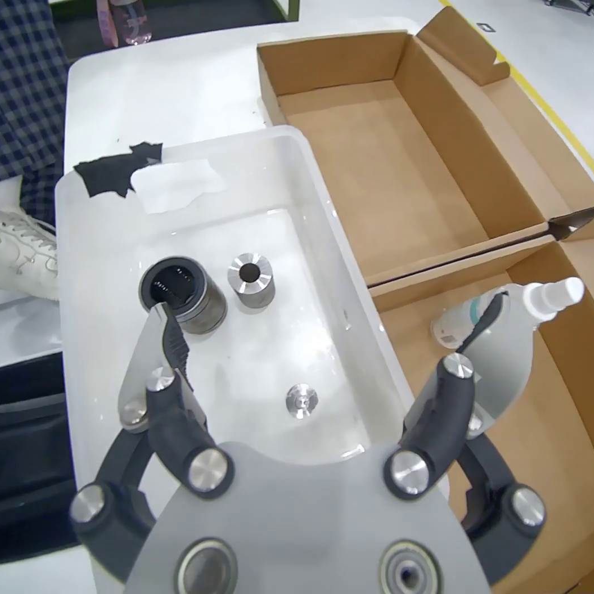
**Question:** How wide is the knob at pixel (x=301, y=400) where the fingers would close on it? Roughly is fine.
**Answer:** 1 inch.

